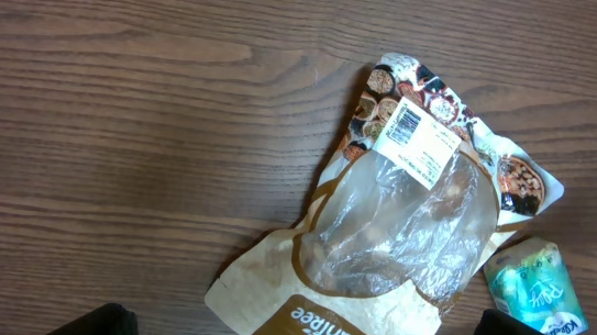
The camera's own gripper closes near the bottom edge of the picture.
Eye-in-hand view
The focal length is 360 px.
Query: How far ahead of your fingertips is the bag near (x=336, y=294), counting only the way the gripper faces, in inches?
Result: I'd say 4.0 in.
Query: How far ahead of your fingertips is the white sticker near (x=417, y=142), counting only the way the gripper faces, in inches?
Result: I'd say 5.5 in.
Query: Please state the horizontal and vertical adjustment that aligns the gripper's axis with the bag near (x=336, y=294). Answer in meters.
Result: You'd move 0.022 m to the right and 0.079 m down.
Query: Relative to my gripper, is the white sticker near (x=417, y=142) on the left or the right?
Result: Right!
